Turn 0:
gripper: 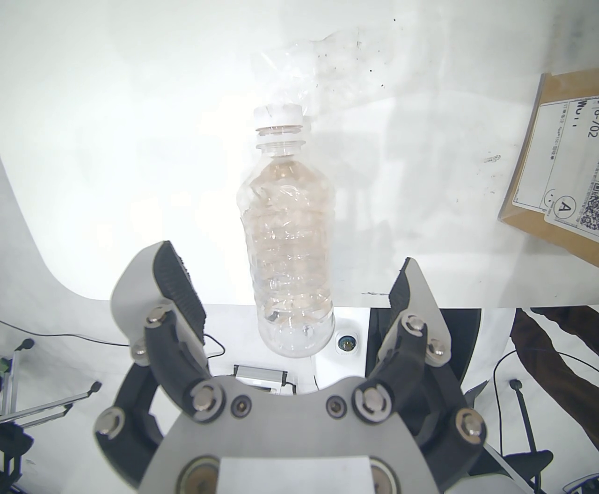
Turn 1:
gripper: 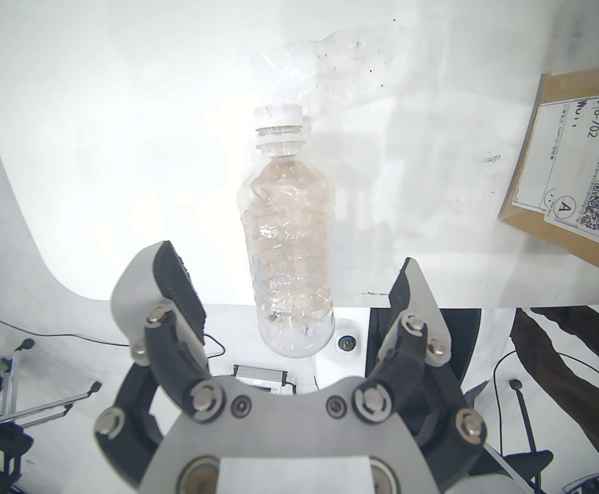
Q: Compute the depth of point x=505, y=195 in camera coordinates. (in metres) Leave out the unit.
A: 0.178
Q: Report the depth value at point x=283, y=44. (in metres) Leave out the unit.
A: 0.143
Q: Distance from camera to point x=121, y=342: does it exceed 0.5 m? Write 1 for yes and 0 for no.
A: 1
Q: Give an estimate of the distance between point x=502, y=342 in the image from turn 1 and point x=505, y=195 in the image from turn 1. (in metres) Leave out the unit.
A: 0.705
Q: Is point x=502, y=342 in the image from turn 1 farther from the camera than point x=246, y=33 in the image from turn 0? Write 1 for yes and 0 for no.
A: 1
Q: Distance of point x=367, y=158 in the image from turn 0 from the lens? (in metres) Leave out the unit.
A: 0.173
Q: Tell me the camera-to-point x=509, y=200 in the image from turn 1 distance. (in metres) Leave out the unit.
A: 0.178
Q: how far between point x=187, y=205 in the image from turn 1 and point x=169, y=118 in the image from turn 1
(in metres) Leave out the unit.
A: 0.068
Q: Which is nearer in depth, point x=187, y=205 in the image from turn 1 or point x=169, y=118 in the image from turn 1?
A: point x=169, y=118 in the image from turn 1
